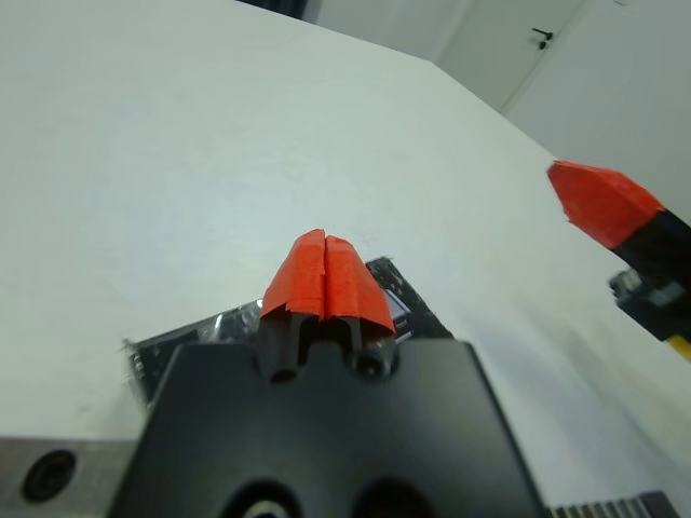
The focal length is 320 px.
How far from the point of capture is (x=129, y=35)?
0.264 metres

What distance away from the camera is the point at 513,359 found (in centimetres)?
18.2

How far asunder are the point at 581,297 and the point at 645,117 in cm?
205.5

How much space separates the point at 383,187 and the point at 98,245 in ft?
0.661

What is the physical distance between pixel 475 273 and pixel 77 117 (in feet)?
0.853

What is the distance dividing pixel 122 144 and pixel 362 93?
337 millimetres

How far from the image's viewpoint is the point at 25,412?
8.5cm

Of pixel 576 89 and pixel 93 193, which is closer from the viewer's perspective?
pixel 93 193

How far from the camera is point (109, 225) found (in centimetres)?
13.6

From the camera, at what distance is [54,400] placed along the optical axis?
0.090 metres

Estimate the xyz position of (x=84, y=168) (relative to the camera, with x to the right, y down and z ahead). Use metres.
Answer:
(-0.112, -0.048, 0.151)

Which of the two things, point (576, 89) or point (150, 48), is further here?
point (576, 89)

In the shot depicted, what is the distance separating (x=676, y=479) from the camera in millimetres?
169

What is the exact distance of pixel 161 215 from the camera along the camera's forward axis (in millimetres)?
150

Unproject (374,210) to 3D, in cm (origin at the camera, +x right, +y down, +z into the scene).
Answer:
(3.5, -4.3, 23.1)

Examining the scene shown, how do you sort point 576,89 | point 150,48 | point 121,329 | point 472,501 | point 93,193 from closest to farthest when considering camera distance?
point 472,501 → point 121,329 → point 93,193 → point 150,48 → point 576,89

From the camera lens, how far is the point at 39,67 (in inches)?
7.43

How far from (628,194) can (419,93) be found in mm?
501

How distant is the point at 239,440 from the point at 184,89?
0.267 metres

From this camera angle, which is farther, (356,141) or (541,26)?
(541,26)

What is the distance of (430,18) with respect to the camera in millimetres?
2494

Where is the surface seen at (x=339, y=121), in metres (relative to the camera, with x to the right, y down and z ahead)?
(0.014, -0.149, 0.321)

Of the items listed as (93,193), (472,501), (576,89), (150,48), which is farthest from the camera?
(576,89)
